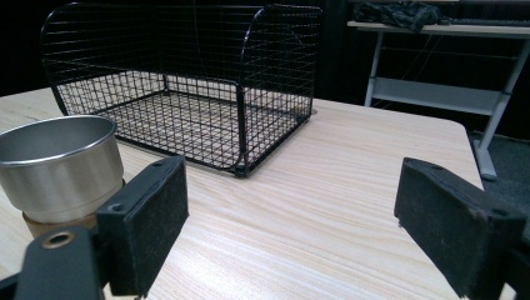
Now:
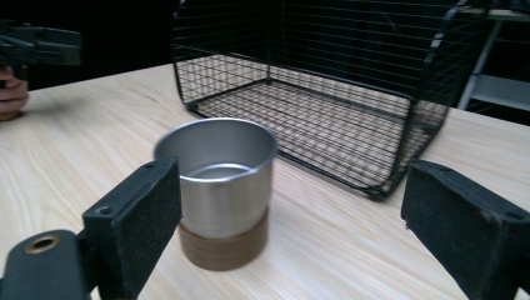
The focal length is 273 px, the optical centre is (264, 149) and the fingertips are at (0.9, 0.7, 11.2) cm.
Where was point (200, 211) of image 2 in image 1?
[42, 193]
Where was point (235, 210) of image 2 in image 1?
[80, 185]
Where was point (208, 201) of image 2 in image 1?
[48, 181]
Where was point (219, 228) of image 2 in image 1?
[66, 208]
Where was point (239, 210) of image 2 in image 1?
[85, 184]
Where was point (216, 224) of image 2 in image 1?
[62, 204]
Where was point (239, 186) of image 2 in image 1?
[78, 161]
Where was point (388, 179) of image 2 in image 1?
[240, 156]
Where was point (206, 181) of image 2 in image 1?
[40, 161]
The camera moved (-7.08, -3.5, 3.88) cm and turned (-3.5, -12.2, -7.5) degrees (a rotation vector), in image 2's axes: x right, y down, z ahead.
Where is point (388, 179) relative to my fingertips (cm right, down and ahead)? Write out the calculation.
Match in image 1: (240, 156)
Lens distortion: small
Without the rotation = (240, 156) rotated by (3.5, 12.2, 7.5) degrees = (299, 140)
Disparity in x = 299 - 388 = -89 px
Pixels from centre = 299 - 264 = 35 px
Depth = (focal length * move right - pixels from centre * move ahead) / disparity = (273 * (-7.08) - 35 * 3.88) / (-89) = (-1932.84 - 135.8) / (-89) = -2068.64 / (-89) = 23.2 cm
Right of the camera = (x - centre x) * depth / focal length = (388 - 264) * 23.2 / 273 = 10.5 cm
Down from the camera = (y - centre y) * depth / focal length = (179 - 149) * 23.2 / 273 = 2.5 cm
From the fingertips = (right, down, depth) - fingertips = (10.5, 2.5, 23.2) - (0.9, 0.7, 11.2) = (9.6, 1.8, 12.0) cm
Between the fingers? no
